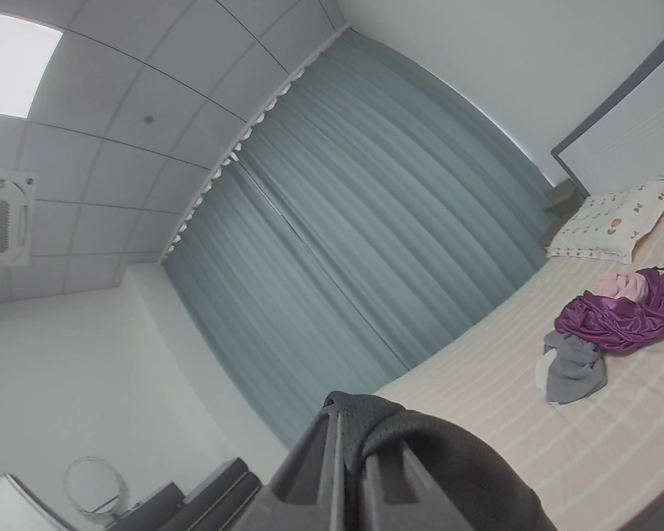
**Checking: how far is the point at (117, 280) from my camera right now?**
About 2.41 metres from the camera.

**Tell me the distance between the camera and the point at (413, 306).**
1.73 metres from the camera.

**Tell me how far into the scene the point at (352, 336) sits, measured from the camera.**
Somewhere near 1.91 metres.

**I'm wondering how far the point at (352, 336) is from the point at (232, 226).**
They're about 1.52 metres apart.

**Depth to the point at (232, 226), please.**
Maybe 2.32 metres.

**camera to the point at (284, 232) distance pls**
Roughly 2.09 metres from the viewpoint.

